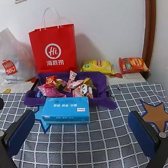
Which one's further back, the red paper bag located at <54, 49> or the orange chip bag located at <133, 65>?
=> The orange chip bag
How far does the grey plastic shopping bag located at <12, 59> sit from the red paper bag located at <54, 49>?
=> Around 0.238 m
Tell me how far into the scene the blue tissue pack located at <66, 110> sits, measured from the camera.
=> Around 0.340 m
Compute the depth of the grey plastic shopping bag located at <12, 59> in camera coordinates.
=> Around 0.481 m
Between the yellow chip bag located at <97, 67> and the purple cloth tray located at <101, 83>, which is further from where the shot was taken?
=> The yellow chip bag
